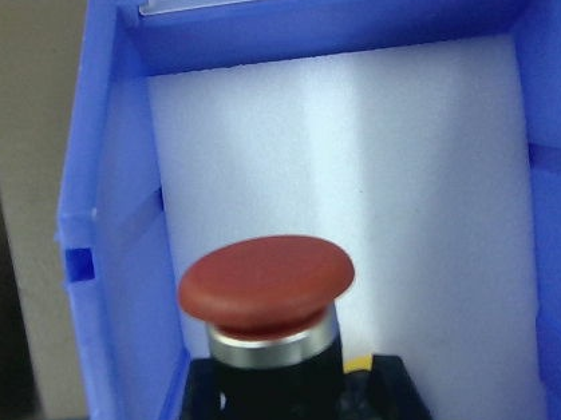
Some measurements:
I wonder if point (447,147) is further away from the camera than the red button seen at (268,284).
yes
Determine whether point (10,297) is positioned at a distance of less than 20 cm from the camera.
no
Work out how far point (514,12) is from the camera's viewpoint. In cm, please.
Its depth is about 27.5 cm.
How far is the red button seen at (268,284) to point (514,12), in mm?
Somewhere around 197 mm.
